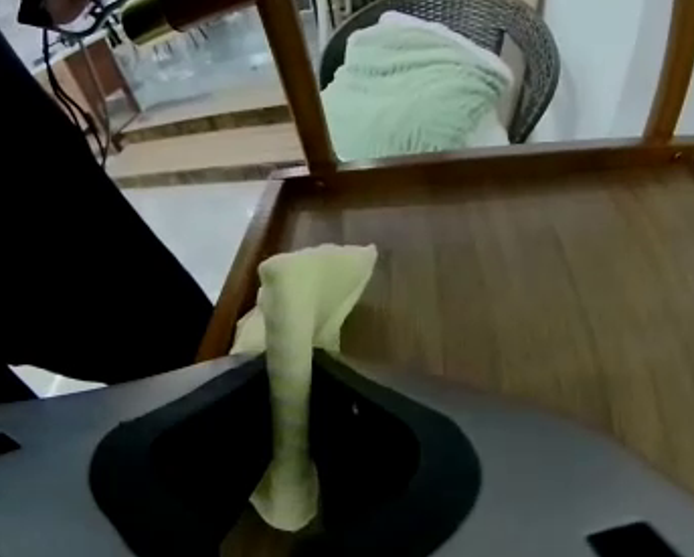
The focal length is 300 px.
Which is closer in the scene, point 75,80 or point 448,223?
point 448,223

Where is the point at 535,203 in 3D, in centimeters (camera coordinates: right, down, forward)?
(10.1, -3.5, 15.2)

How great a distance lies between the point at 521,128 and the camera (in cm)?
50.2

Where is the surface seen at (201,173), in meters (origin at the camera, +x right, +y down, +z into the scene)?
(-0.634, -0.445, 1.179)

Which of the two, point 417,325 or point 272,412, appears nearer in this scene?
point 272,412

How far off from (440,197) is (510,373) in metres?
0.10

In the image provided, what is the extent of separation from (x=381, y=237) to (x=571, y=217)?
0.328ft

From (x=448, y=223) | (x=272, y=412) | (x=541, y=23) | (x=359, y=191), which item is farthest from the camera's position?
(x=541, y=23)

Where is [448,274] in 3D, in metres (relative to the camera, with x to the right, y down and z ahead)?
(0.046, -0.001, 0.141)

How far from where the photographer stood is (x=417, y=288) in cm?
14.0

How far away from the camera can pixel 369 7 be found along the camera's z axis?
0.61m

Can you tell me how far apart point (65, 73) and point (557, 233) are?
2120mm

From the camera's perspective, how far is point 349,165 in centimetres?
17.8

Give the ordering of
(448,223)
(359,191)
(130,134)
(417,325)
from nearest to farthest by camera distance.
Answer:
(417,325) → (448,223) → (359,191) → (130,134)

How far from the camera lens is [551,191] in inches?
6.05

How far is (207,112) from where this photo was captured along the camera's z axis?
1277 millimetres

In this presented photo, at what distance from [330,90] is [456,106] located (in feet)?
0.91

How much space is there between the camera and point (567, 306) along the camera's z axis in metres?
0.12

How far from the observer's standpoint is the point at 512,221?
0.15 m

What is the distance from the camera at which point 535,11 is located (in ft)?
1.50

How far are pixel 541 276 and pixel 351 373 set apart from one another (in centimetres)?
9.5

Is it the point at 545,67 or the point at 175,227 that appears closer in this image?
the point at 545,67

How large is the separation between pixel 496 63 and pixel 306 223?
0.67 metres
